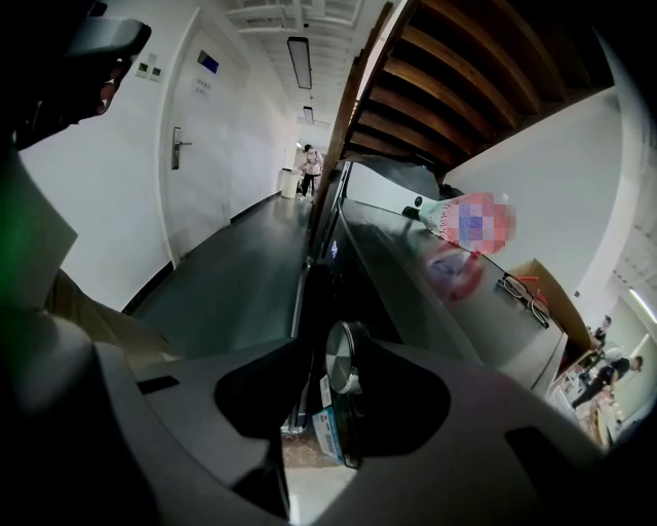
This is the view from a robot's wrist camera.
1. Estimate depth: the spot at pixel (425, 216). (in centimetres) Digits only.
44.3
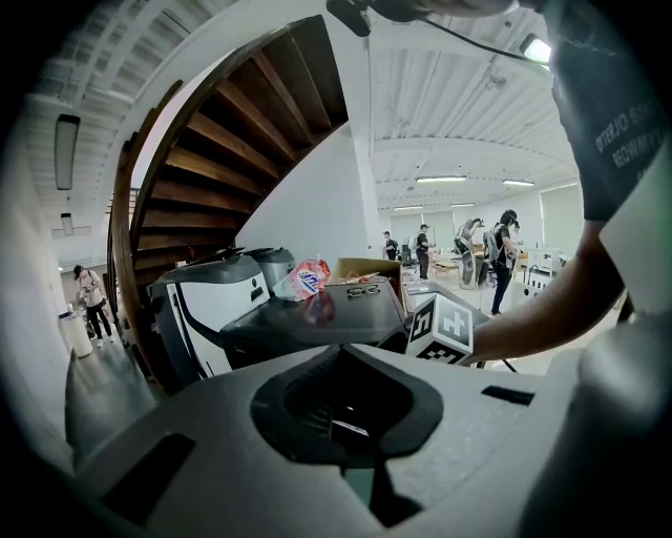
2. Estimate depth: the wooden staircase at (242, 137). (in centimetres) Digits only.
97.6
